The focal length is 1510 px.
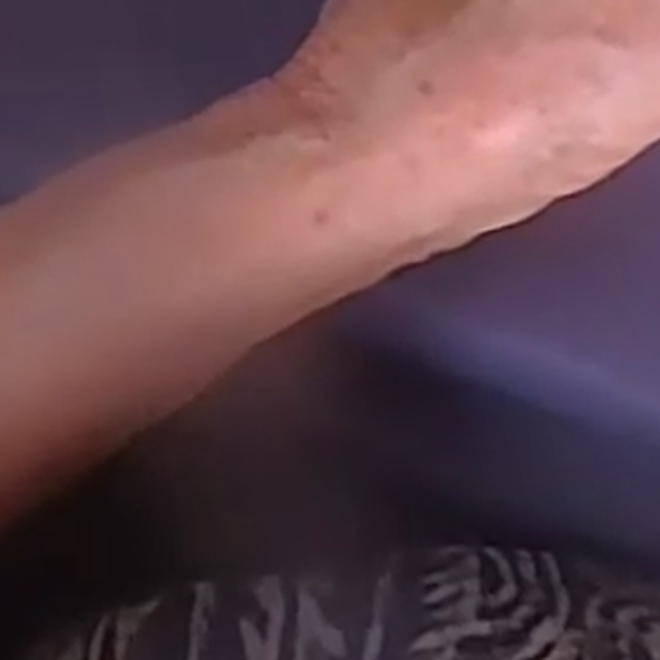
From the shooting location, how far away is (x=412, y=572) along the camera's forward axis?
0.327 m

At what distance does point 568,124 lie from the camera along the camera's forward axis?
22.1cm

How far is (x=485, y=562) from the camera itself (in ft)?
1.104

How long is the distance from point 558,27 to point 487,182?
25mm

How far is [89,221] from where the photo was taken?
227 millimetres

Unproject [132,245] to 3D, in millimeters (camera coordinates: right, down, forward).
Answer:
(-29, -13, 225)

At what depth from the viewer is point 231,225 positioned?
0.730 ft

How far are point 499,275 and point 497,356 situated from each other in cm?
1.6

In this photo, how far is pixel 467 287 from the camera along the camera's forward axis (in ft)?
0.989

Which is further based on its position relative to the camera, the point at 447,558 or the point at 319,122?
the point at 447,558

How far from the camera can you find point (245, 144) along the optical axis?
0.728 ft

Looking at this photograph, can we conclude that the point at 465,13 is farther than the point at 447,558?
No

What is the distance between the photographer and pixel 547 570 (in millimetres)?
336

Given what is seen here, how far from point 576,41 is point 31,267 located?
0.088 metres

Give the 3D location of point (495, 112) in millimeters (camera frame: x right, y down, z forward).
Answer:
(24, -32, 218)

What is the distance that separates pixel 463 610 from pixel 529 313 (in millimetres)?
62

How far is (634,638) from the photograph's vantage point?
1.015 feet

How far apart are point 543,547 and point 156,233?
0.515 feet

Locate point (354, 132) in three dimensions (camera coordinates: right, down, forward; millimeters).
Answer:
(4, -29, 221)

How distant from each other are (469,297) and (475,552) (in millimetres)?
68
